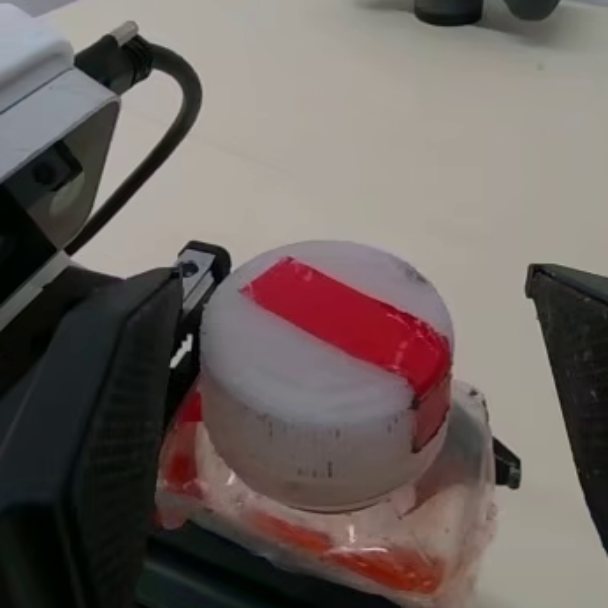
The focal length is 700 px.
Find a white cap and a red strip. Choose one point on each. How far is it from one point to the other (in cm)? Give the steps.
White cap: pixel (317, 331), depth ≈ 10.3 cm
Red strip: pixel (355, 322), depth ≈ 10.4 cm
Offset in the image plane ≈ 0.6 cm
Depth offset = 10.4 - 10.3 = 0.1 cm
Distance = √(offset in the image plane² + depth offset²) = √(0.6² + 0.1²) = 0.6 cm
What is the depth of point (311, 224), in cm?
41.7
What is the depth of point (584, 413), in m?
0.086
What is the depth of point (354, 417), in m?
0.094
